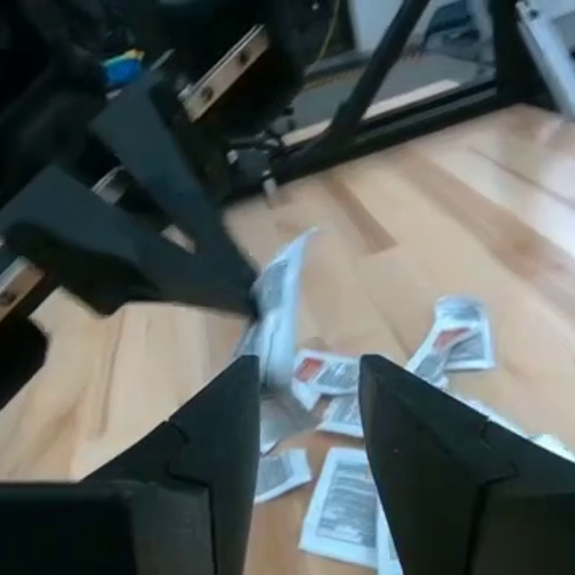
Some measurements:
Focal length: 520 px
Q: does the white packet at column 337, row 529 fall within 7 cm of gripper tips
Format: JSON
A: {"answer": false}
